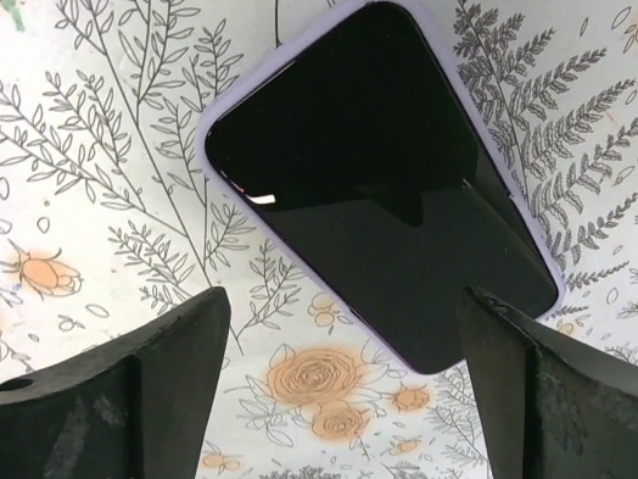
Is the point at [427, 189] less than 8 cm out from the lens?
no

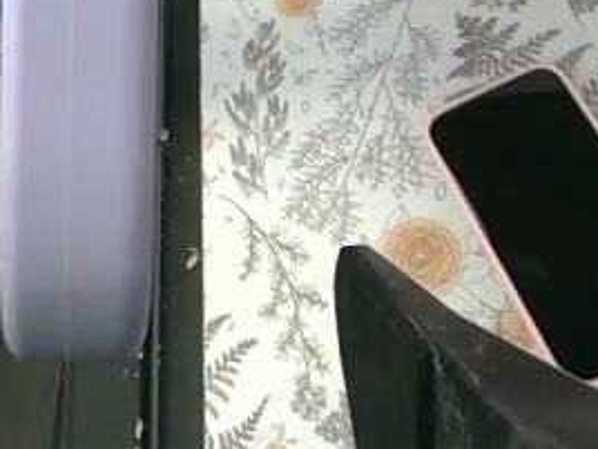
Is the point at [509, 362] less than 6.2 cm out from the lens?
no

